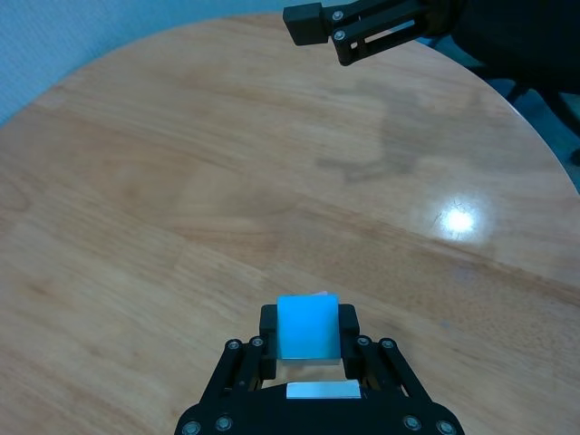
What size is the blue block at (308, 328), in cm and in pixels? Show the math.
Real size ~ 2.9 cm
Edges: (307, 295), (309, 358)
Size in the image = sqrt((309 - 307)**2 + (358 - 295)**2) = 63 px
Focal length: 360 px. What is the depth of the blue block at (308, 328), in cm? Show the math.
Depth = focal length * real size / size in the image = 360 * 2.9 / 63 = 16.6 cm
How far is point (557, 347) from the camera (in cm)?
23.5
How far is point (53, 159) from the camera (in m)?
0.365
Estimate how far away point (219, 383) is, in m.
0.125
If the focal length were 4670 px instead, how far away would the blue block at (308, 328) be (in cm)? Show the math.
Depth = focal length * real size / size in the image = 4670 * 2.9 / 63 = 215.0 cm
